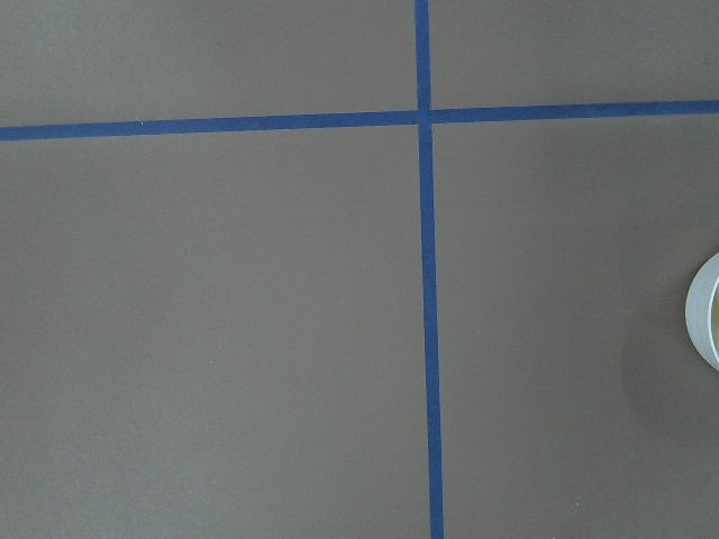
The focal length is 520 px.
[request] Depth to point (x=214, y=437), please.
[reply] Around 397 mm.
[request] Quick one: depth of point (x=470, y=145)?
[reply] It's about 383 mm away.
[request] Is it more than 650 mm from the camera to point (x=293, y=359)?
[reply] No
